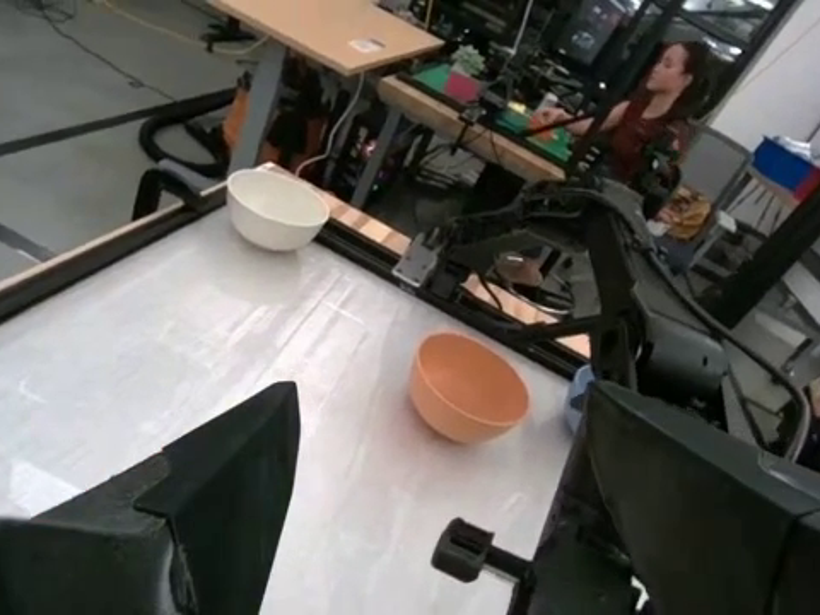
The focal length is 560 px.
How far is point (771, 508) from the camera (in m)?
0.060
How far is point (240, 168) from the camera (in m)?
2.571
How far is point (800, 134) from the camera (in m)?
4.068
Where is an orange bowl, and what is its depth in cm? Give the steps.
Pixel: (467, 390)
Endpoints: (420, 345), (507, 432)
Size in pixels = √((507 - 420)² + (432 - 345)²) = 123 px
True size ≈ 15.0 cm
Distance = focal length · true size / size in pixels = 560 · 15.0 / 123 = 68.3 cm
